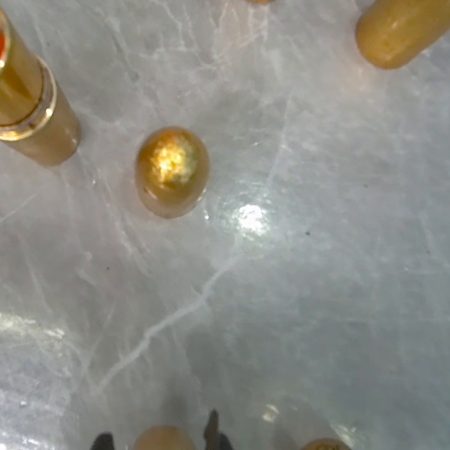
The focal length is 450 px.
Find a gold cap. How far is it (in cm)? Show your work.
Position in the image: (173, 161)
Edge pixels: (135, 172), (209, 172)
Span in the image = 209 - 135 = 74 px
Real span: about 1.6 cm
Distance from the camera = focal length * real span / span in the image = 450 * 1.6 / 74 = 9.7 cm
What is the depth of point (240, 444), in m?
0.12
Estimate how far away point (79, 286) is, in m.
0.13
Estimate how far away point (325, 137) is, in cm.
13.3
